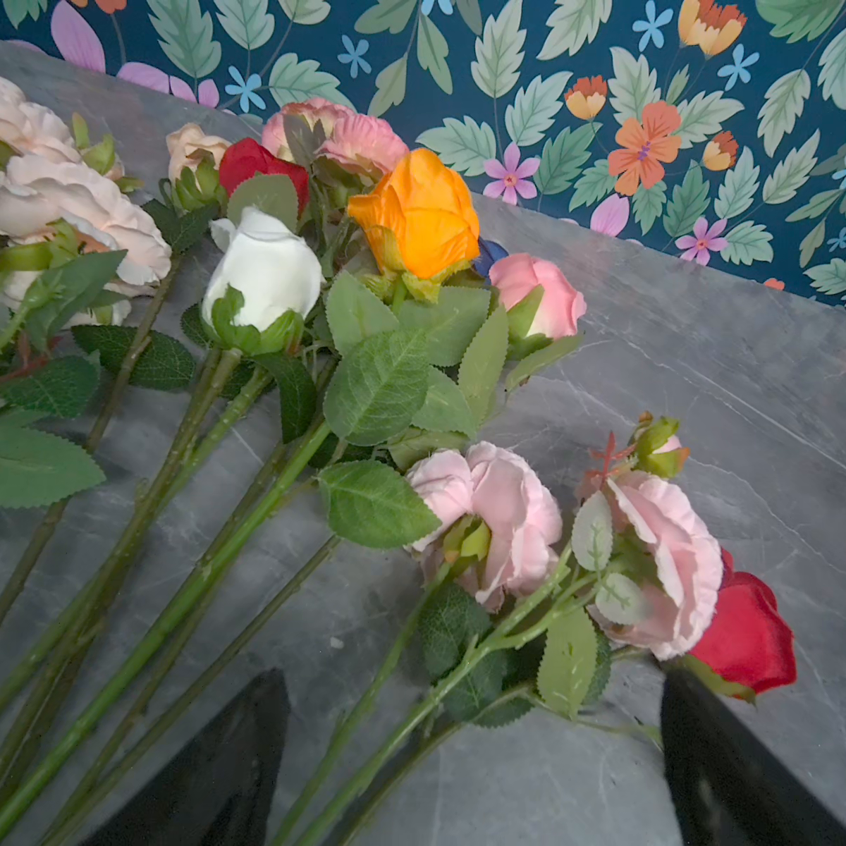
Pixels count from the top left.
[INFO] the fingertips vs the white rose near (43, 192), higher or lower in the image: Lower
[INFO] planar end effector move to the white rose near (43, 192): 0.18 m to the left, 0.08 m up
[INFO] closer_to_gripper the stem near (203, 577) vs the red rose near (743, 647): The stem
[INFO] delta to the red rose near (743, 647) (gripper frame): 0.12 m to the right, 0.09 m down, 0.08 m forward
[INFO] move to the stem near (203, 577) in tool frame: 0.09 m to the left, 0.03 m down, 0.07 m forward
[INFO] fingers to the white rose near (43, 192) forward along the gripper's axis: 0.16 m
